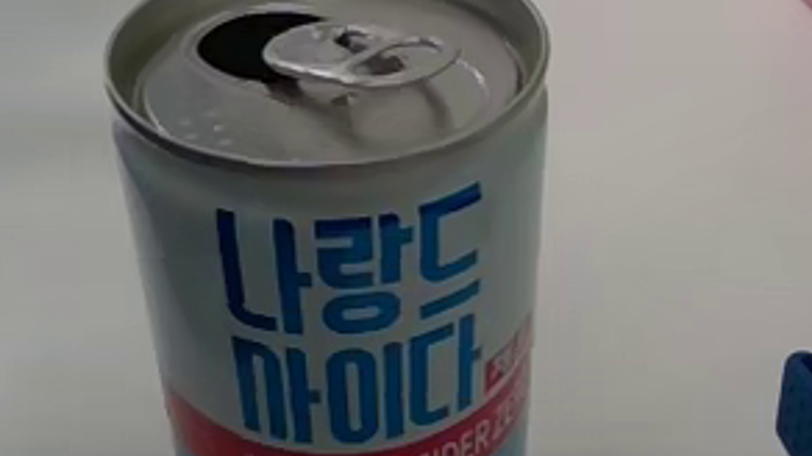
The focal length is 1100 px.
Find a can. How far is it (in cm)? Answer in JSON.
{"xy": [337, 212], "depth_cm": 11.0}
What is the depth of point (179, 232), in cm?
11.7
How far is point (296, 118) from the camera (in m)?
0.118
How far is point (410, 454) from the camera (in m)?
0.130
